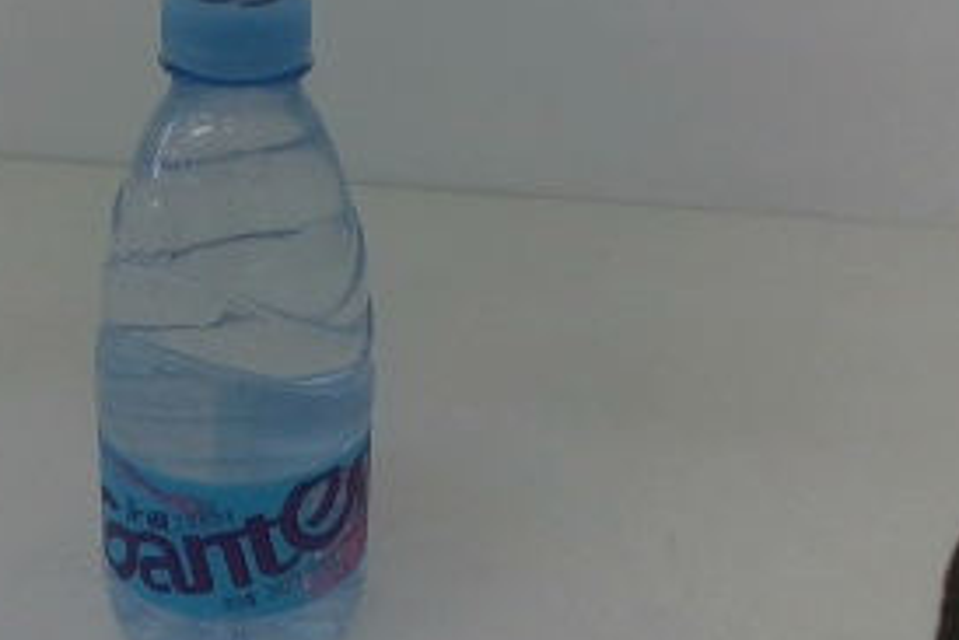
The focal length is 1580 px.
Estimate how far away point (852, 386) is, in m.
0.524
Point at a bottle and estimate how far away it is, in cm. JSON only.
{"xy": [239, 313], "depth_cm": 33.4}
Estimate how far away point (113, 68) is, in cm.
64.8
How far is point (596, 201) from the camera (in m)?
0.651
